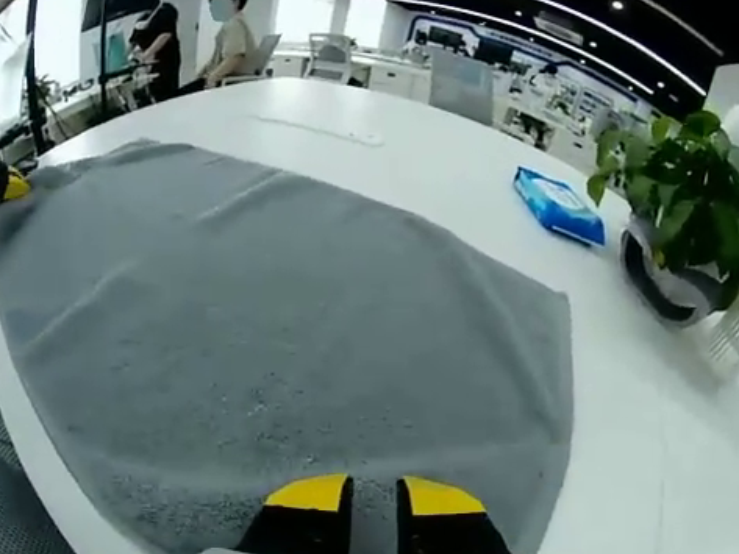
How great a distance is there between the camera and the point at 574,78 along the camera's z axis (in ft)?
12.631

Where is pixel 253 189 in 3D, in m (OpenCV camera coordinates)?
(-0.122, -0.096, 0.327)

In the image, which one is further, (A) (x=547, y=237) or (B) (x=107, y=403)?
(A) (x=547, y=237)

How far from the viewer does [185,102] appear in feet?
2.258

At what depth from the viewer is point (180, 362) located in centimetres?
16.1

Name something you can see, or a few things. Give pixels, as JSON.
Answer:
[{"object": "bench", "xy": [669, 439]}]

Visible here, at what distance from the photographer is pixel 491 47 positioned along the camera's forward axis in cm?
400.7

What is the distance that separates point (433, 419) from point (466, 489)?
0.144ft

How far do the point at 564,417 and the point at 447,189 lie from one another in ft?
1.050

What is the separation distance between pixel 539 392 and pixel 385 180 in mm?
304

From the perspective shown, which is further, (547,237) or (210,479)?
(547,237)

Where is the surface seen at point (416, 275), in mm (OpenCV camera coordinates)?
(37, -1, 260)

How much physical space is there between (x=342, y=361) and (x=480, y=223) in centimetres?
25.3

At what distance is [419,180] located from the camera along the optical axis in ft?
1.390

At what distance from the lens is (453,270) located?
0.273 m

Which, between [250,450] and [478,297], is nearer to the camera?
[250,450]

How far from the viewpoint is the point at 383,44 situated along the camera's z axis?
4795 millimetres

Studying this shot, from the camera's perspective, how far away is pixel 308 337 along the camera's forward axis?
0.193 m
